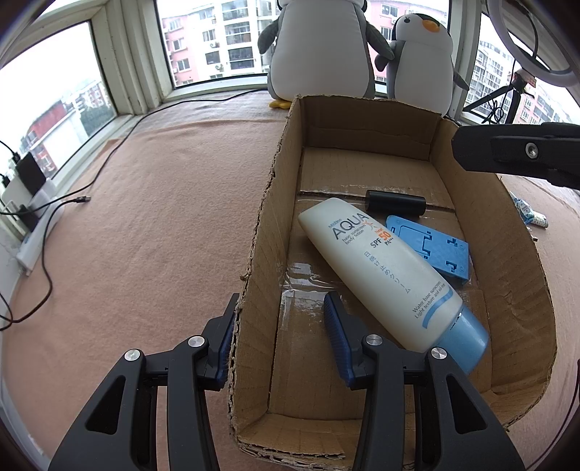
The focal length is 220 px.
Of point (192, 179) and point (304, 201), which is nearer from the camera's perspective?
point (304, 201)

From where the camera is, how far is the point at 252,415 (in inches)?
2.67

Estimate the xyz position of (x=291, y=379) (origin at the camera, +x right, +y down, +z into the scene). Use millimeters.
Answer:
(3, 75, 104)

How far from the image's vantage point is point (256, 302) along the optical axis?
85 millimetres

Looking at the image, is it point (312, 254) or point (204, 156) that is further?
point (204, 156)

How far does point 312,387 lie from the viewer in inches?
3.96

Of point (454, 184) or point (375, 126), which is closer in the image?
point (454, 184)

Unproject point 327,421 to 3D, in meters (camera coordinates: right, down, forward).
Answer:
(0.022, 0.095, 0.088)

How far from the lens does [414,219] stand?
0.535 ft

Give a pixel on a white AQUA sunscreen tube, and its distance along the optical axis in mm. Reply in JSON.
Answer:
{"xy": [381, 268], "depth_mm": 107}

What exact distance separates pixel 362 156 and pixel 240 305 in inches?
8.06

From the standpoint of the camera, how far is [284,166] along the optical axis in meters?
0.136

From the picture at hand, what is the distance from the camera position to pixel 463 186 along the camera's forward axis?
153 mm

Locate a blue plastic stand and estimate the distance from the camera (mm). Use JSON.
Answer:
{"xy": [435, 250], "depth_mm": 138}

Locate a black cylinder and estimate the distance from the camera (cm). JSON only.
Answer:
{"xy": [395, 205], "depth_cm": 15.8}

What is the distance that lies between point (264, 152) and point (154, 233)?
143 mm

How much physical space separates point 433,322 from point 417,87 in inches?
14.37

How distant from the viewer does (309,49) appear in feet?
0.763

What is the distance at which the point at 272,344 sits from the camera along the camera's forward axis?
11.0 centimetres

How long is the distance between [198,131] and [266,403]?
33.1 centimetres
